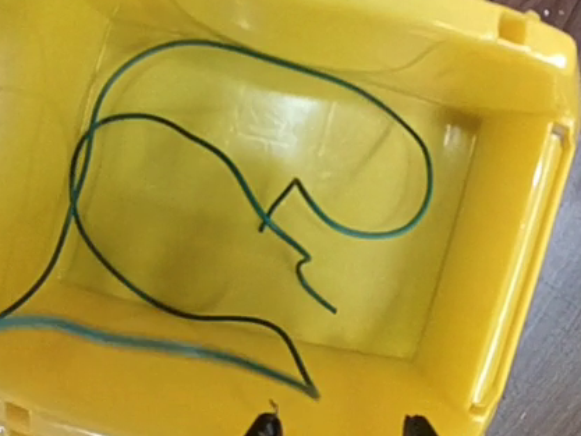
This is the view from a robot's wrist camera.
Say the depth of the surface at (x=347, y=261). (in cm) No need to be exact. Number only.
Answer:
17
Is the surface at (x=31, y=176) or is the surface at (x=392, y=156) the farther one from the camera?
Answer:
surface at (x=392, y=156)
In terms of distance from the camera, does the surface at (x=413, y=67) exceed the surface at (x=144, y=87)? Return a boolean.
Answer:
false
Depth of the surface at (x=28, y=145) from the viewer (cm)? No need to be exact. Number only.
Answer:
12
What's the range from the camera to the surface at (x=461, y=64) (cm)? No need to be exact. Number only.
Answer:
11
